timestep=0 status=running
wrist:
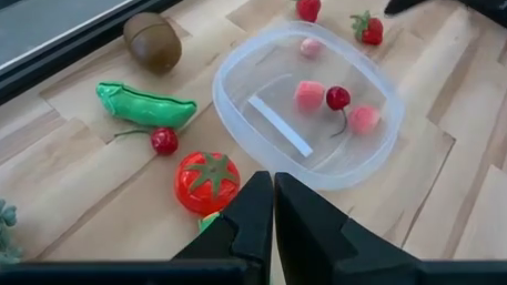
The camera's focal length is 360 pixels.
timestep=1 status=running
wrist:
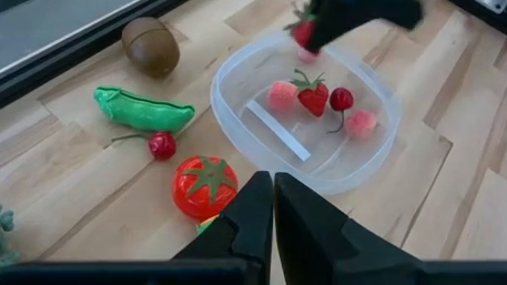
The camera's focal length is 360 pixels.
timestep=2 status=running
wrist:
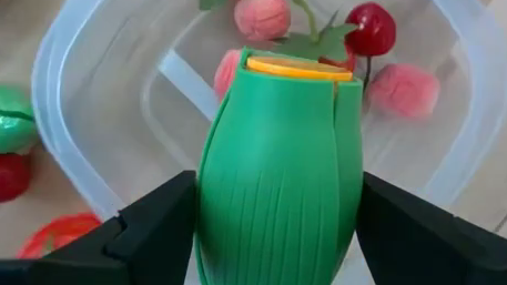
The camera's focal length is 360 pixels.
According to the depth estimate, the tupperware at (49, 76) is 13.2 cm from the camera.
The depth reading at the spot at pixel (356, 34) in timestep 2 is 17.1 cm.
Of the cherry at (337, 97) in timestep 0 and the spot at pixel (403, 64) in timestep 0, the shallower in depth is the cherry at (337, 97) in timestep 0.
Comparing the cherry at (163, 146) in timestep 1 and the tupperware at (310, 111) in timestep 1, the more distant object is the tupperware.
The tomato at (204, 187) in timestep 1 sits 27.5 cm from the camera.
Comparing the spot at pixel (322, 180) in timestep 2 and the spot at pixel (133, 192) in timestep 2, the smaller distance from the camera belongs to the spot at pixel (322, 180) in timestep 2.
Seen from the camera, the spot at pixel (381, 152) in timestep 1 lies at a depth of 33.1 cm.
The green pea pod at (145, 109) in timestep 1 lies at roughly 32.1 cm from the camera.
